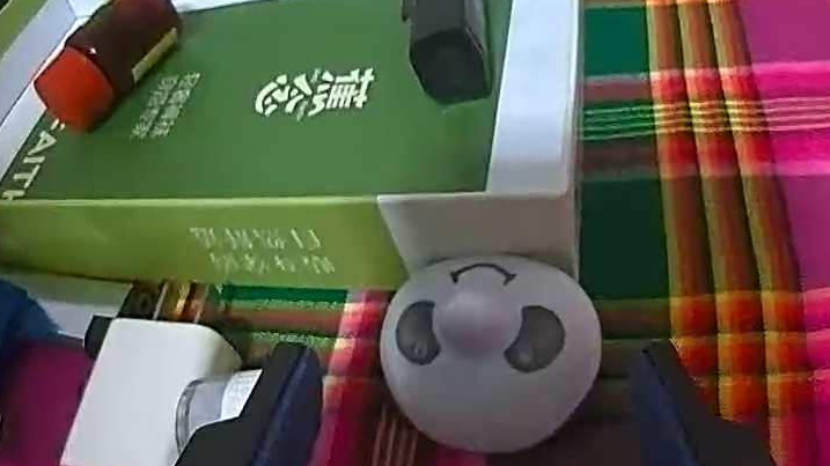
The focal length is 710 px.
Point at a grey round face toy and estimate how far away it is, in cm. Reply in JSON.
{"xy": [490, 370], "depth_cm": 13.0}
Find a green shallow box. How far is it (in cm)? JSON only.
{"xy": [196, 243], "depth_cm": 16.4}
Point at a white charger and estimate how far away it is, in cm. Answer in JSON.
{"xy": [142, 386], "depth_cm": 13.9}
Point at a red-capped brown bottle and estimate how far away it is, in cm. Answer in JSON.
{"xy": [110, 53], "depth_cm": 22.5}
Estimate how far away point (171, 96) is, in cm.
23.7
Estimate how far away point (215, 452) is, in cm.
8.3
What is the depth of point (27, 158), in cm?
23.2
